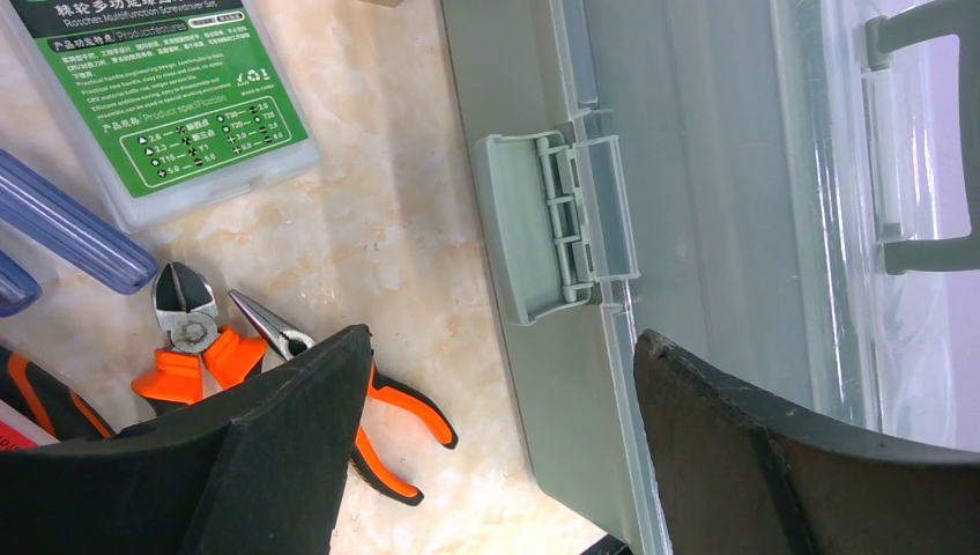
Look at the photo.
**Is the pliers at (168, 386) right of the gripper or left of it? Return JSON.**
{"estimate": "left"}

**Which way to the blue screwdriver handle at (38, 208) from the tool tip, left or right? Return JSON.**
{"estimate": "left"}

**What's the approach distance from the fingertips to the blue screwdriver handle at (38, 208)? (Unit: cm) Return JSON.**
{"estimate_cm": 5.9}

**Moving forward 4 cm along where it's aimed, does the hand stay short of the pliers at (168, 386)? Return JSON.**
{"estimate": false}

